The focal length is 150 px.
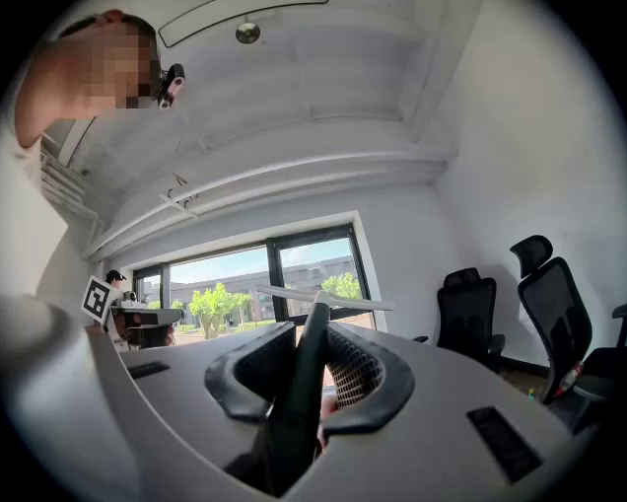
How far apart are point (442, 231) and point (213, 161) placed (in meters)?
2.837

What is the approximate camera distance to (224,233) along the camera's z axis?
4.475 ft

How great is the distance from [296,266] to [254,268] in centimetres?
49.6

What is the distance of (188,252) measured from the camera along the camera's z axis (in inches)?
59.57

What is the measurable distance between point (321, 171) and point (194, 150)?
195.6 centimetres

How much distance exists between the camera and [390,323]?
109.3cm

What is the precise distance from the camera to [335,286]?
1.572 meters

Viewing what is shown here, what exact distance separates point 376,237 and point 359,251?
0.964ft

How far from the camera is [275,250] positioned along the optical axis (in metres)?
1.591

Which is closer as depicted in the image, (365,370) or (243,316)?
(365,370)

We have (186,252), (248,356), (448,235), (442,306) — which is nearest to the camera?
(248,356)

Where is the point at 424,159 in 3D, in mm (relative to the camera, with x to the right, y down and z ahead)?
(1017, -835, 1045)

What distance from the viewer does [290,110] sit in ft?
4.669

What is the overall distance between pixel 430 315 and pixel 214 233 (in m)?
2.247

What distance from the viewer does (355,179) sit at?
125.9 cm

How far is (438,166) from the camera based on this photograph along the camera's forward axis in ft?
3.697

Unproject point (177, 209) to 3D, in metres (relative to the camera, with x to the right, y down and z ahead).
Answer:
(-1.289, -0.391, 1.093)

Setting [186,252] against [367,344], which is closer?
[367,344]

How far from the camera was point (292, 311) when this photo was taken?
1.509 metres

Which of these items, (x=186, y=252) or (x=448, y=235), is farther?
(x=186, y=252)

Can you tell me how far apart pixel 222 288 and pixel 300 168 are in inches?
63.09

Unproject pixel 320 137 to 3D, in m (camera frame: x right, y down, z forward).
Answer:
(0.092, -1.363, 1.529)

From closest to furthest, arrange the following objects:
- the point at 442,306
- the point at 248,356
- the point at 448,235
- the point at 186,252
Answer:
the point at 248,356, the point at 442,306, the point at 448,235, the point at 186,252
